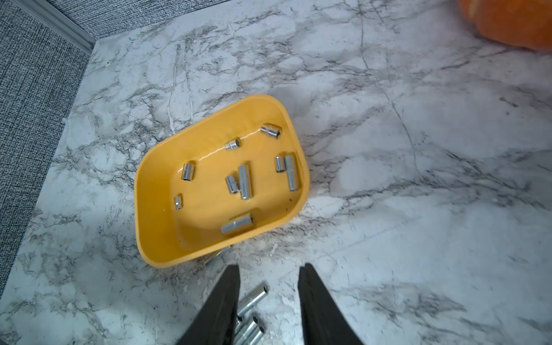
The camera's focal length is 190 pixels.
What is the separation between the fingertips and the storage box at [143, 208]?
=> 26.0 cm
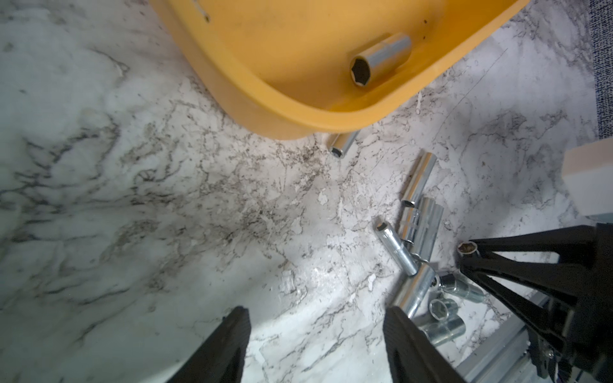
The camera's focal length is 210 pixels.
What is the separation between the fingertips and the storage box at [265, 109]?
=> 8.2 cm
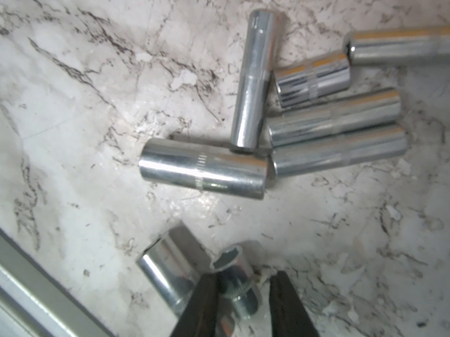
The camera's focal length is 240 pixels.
What is the separation between the fingertips and the small socket at [239, 278]?
=> 0.5 cm
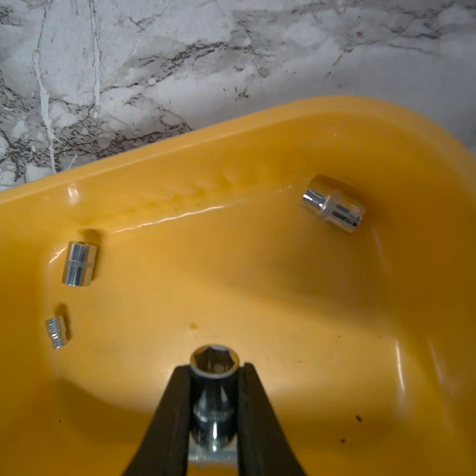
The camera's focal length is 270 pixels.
What is the separation between the fingertips and the shiny steel socket at [214, 402]?
=> 1.7 cm
